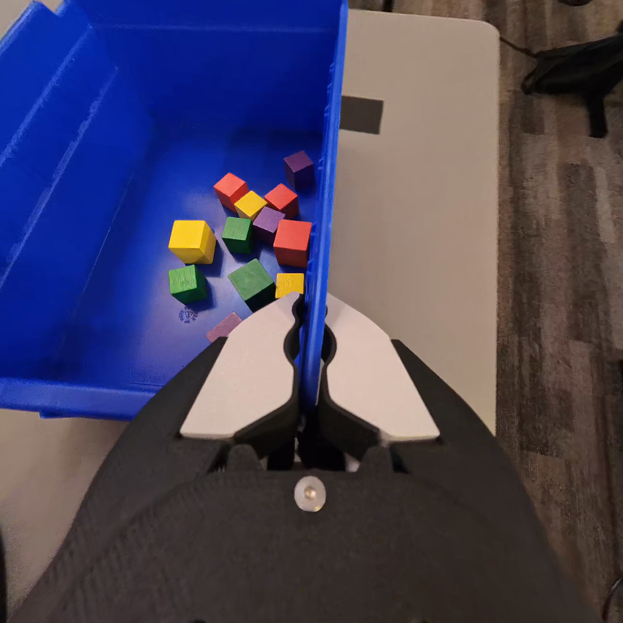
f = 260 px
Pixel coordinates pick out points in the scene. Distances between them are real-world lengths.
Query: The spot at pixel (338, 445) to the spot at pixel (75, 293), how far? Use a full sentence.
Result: The spot at pixel (338, 445) and the spot at pixel (75, 293) sit about 9.5 in from each other.
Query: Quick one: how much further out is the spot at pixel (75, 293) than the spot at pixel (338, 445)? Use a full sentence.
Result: Relative to the spot at pixel (338, 445), the spot at pixel (75, 293) is further back by 5.3 in.
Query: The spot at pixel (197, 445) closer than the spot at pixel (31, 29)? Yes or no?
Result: Yes.
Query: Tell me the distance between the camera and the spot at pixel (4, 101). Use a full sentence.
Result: The camera sees the spot at pixel (4, 101) at a depth of 6.3 in.
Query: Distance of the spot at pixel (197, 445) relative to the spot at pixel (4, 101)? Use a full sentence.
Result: The spot at pixel (197, 445) lies at a distance from the spot at pixel (4, 101) of about 9.7 in.
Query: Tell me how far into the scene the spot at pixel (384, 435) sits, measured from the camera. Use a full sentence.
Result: As far as I can tell, the spot at pixel (384, 435) is 2.5 in from the camera.
